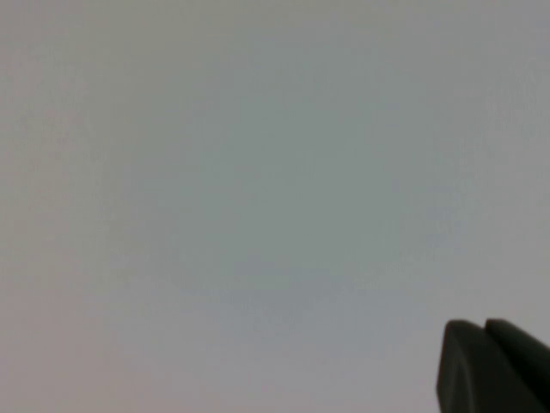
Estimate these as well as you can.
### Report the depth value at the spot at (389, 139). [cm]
~35.4 cm

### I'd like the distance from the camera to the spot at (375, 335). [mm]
~379 mm

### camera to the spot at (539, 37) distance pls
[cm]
~33.7 cm

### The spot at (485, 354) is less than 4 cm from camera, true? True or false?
False

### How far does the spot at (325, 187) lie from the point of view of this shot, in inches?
~14.3 in

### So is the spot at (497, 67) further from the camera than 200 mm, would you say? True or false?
True

